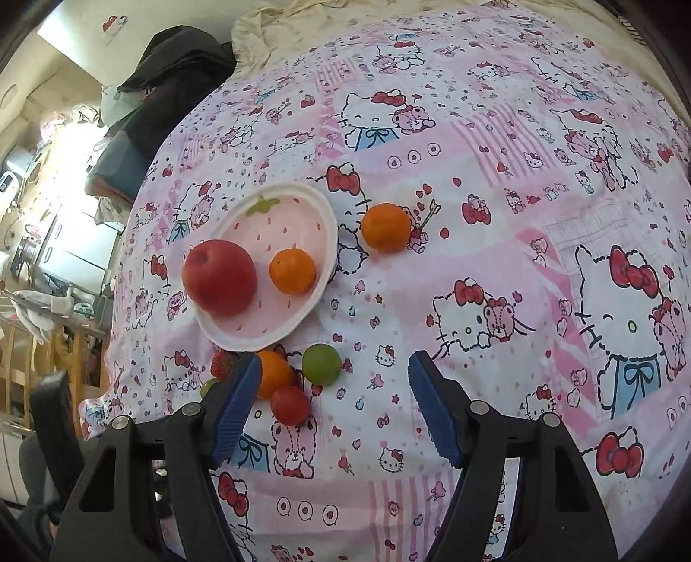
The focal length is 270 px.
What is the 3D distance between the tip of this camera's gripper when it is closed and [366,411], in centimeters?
7.7

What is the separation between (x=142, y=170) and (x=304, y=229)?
1.800 feet

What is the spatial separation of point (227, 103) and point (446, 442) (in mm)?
775

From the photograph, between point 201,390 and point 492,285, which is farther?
point 201,390

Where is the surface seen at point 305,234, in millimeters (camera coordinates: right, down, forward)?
(-32, -58, 287)

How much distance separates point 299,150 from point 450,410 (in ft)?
1.15

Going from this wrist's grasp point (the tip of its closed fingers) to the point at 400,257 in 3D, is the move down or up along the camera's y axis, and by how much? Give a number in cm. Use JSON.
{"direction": "up", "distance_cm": 6.2}

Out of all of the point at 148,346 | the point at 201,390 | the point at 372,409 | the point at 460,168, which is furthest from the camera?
the point at 148,346

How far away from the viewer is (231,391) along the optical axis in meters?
0.08

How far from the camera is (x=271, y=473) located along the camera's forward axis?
0.18 m

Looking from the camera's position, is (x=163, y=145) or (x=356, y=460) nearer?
(x=356, y=460)

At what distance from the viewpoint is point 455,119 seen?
0.23 meters

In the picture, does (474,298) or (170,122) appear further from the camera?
(170,122)

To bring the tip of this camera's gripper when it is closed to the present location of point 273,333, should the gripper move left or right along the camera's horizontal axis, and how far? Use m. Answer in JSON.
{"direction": "left", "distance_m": 0.057}

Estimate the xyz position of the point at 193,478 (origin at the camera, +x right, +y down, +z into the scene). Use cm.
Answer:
(-3.4, 4.6, 4.5)

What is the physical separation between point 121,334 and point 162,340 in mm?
159

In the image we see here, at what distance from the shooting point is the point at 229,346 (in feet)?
0.82

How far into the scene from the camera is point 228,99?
1.793 ft

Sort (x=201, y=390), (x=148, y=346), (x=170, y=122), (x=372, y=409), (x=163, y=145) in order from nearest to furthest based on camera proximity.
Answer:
(x=372, y=409)
(x=201, y=390)
(x=148, y=346)
(x=163, y=145)
(x=170, y=122)

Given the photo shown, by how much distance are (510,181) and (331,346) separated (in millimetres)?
219

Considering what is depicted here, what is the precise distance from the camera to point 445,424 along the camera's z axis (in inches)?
2.76

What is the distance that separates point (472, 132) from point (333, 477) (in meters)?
0.34

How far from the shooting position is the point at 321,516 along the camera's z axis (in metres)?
0.15

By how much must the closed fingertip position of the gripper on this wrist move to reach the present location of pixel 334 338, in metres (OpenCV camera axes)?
(-0.002, 0.007, 0.096)

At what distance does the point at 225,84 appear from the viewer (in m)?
0.60

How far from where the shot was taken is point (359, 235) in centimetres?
25.6

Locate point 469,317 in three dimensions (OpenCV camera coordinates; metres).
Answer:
(0.095, 0.021, 0.170)
